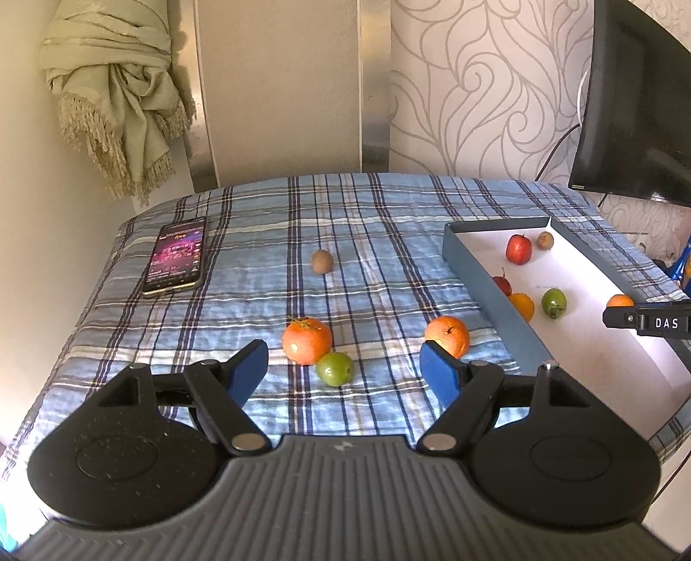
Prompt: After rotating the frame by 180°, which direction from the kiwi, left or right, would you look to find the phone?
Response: Right

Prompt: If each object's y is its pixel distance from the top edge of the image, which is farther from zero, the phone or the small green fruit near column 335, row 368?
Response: The small green fruit

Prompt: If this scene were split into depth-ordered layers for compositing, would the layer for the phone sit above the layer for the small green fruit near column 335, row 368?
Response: No

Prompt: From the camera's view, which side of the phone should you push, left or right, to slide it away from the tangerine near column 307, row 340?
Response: Right

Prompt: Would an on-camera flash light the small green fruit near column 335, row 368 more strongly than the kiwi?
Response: Yes

